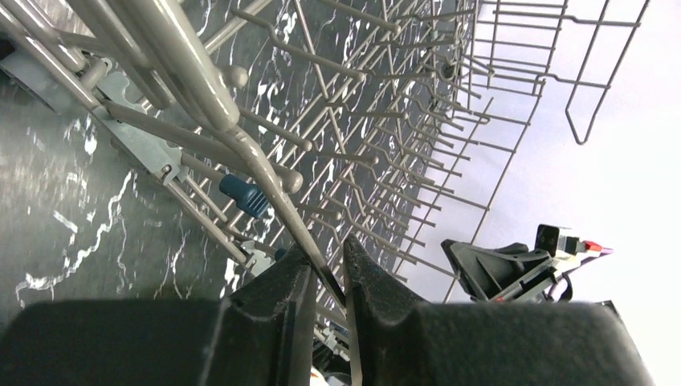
> How far is the surface at (263, 41) from me, looking through this camera?
(A) 44.9 inches
(B) 10.3 inches
(C) 21.5 inches
(B)
> Let me check the distance from the surface at (230, 132) to the surface at (387, 125).
(A) 63.0 inches
(B) 119.2 inches
(C) 33.3 inches
(D) 17.6 inches
(D)
> Could you check if the surface at (199, 75) is closer to the camera than 1 inch?
(A) Yes
(B) No
(B)
> Say the depth of the surface at (307, 22).
(A) 5.3 inches
(B) 11.6 inches
(C) 3.6 inches
(D) 7.9 inches
(B)
> the surface at (387, 125) further from lens than the surface at (352, 43)
(A) No
(B) Yes
(B)
> What's the depth to the surface at (230, 132)?
(A) 1.5 inches
(B) 0.8 inches
(C) 3.0 inches
(D) 6.1 inches
(C)
